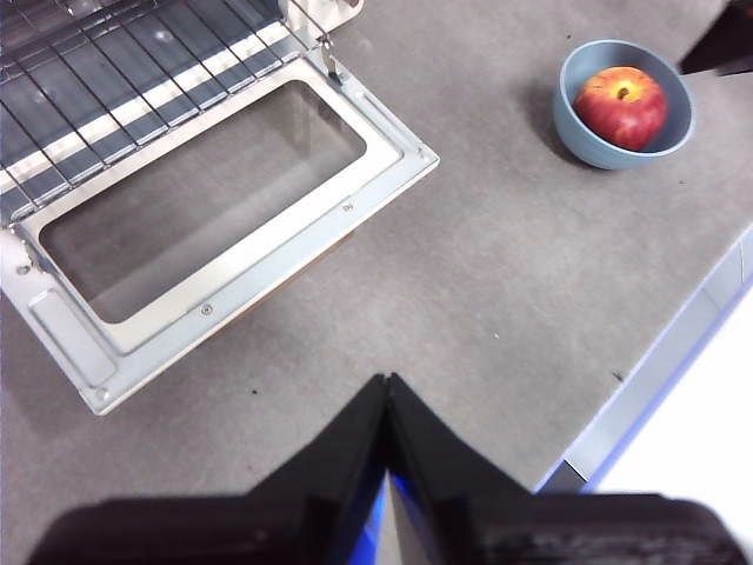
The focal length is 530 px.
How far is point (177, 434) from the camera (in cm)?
35.3
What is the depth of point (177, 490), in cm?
34.1
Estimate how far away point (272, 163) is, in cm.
44.0
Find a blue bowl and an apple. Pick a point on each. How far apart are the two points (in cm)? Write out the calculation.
Blue bowl: at (592, 58), depth ≈ 46.9 cm
Apple: at (620, 102), depth ≈ 43.3 cm
Gap in the image plane ≈ 5.2 cm
Depth gap = 46.9 - 43.3 = 3.6 cm
Distance = sqrt(gap in the image plane^2 + depth gap^2) = sqrt(5.2^2 + 3.6^2) = 6.3 cm
